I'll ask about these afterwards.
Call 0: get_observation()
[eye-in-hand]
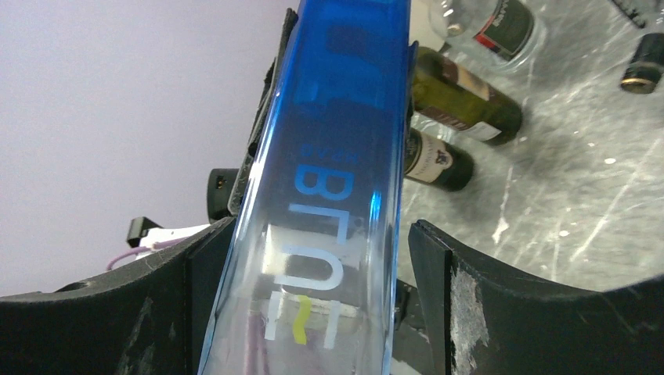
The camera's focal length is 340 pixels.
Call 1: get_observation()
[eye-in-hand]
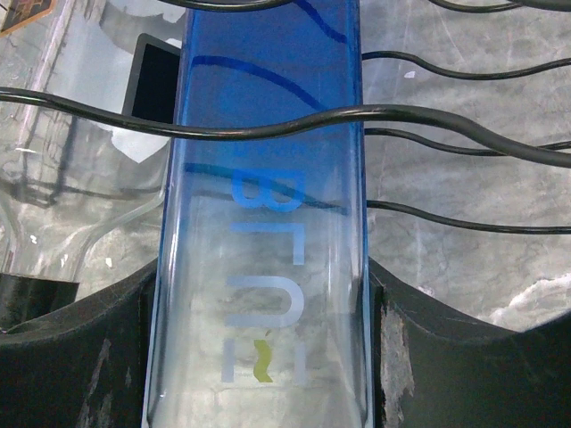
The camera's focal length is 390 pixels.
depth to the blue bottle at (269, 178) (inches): 4
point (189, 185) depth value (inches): 4
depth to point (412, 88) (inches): 8
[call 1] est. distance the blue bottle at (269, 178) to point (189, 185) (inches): 1
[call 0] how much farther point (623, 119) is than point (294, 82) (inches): 9
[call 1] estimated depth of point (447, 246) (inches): 7
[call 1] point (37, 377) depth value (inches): 2
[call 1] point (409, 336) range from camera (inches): 3
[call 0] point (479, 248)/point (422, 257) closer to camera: point (422, 257)
